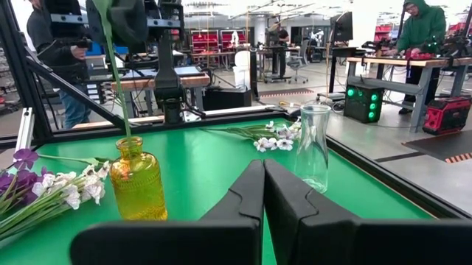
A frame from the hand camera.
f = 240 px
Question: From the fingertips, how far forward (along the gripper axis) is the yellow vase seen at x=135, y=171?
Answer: Roughly 0.183 meters.

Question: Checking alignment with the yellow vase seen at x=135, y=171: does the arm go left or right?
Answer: I'm going with left.

